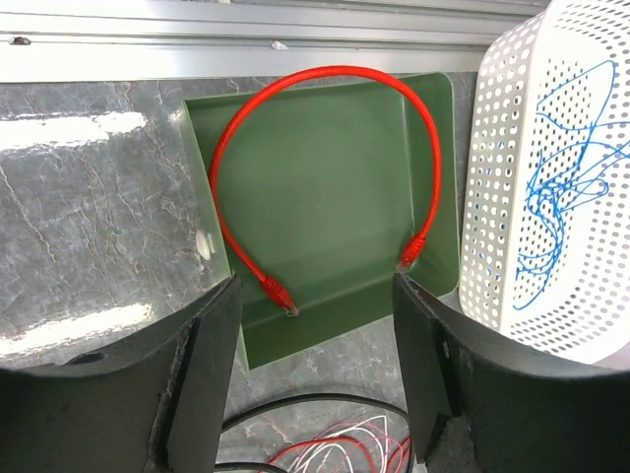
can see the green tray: Y
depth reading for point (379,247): 37 centimeters
